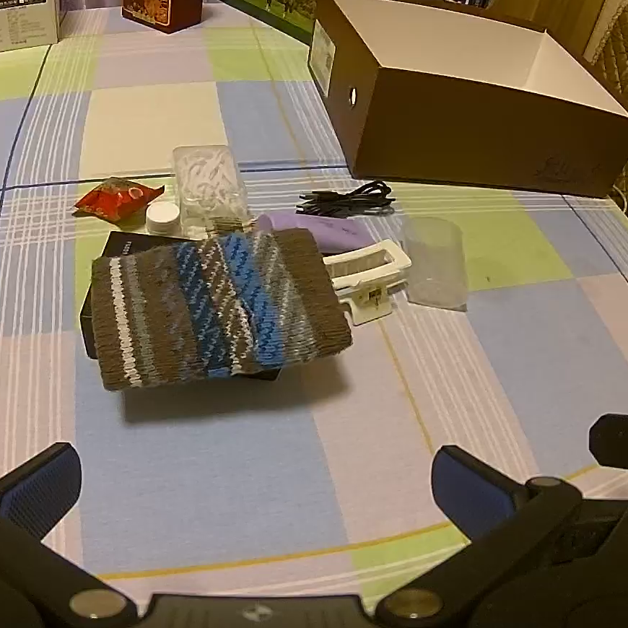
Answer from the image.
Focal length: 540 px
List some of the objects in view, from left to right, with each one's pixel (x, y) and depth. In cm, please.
red snack packet: [114, 200]; 41.4 cm
white bottle cap: [162, 216]; 37.4 cm
clear plastic container: [212, 195]; 43.3 cm
striped knitted hat: [229, 304]; 30.4 cm
white plastic holder: [362, 280]; 37.6 cm
clear plastic container: [437, 277]; 42.8 cm

